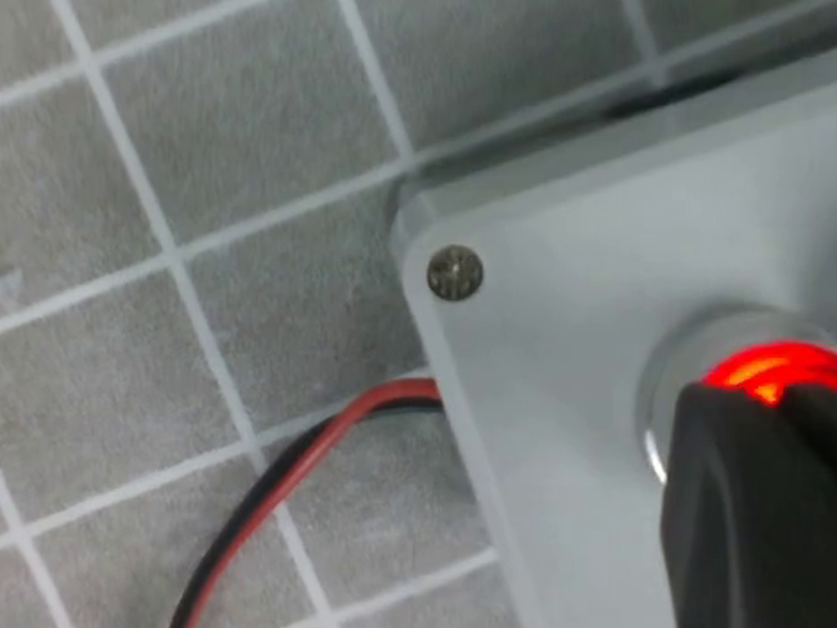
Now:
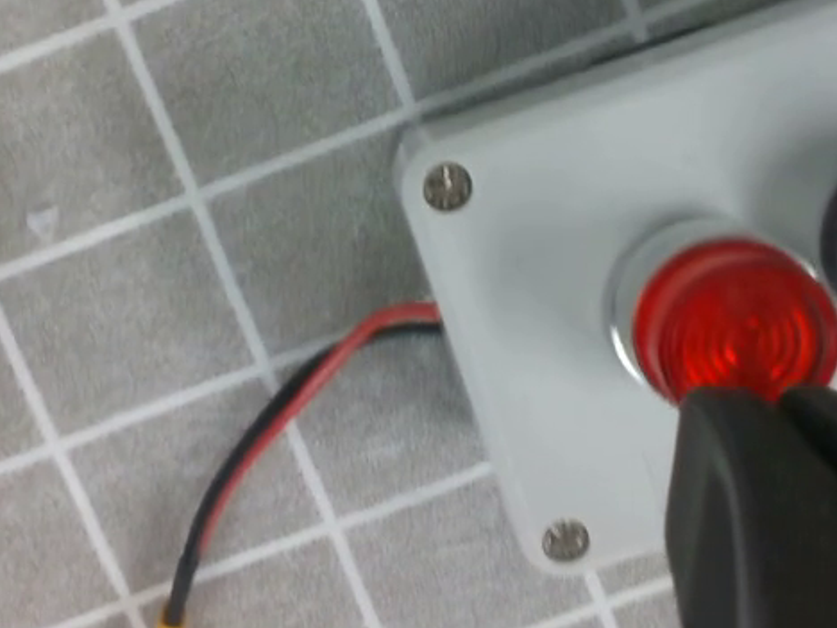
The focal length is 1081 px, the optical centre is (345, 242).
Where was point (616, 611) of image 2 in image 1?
out of view
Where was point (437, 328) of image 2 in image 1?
[440, 408]
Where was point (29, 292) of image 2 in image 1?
out of view
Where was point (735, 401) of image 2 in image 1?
on the gripper
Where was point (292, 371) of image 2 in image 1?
[281, 448]
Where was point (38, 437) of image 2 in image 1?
[1, 523]
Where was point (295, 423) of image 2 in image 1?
[285, 504]
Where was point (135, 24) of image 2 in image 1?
[106, 70]
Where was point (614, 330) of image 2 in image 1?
[649, 436]
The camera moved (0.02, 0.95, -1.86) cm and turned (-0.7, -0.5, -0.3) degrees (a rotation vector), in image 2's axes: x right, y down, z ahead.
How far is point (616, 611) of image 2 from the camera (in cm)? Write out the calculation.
Same point in image 1: out of view, so can't triangulate
Depth by eye ≈ 23.1 cm
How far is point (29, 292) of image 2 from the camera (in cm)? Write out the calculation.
Same point in image 1: out of view, so can't triangulate
Depth by eye ≈ 22.2 cm
